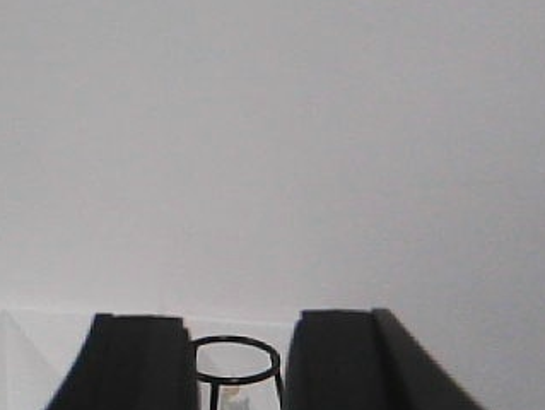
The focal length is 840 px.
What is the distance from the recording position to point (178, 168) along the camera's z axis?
2.440 feet

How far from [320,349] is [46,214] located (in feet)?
2.26

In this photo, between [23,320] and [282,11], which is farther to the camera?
[23,320]

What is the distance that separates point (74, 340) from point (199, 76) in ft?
0.87

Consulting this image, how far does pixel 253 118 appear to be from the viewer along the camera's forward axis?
2.392ft

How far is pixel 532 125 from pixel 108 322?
2.150ft

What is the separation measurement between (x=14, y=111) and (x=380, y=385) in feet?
2.27

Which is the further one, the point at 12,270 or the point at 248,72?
the point at 12,270

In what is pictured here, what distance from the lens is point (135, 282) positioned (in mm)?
773

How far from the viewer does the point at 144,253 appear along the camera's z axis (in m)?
0.77

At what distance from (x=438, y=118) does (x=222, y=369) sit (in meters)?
0.28

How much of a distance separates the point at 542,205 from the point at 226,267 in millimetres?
277

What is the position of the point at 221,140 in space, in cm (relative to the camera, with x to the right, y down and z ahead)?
(-4.5, -5.6, 73.6)

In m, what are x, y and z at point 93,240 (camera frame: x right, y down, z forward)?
(-0.162, 0.032, 0.765)

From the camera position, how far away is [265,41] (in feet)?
2.34

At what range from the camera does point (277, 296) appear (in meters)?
0.77

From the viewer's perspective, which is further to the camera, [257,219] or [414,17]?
[257,219]

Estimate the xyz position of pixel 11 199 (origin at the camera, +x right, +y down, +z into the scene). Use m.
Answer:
(-0.236, -0.005, 0.760)

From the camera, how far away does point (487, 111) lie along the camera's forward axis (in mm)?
717

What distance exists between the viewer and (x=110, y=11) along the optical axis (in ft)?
2.34

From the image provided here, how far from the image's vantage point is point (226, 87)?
28.49 inches
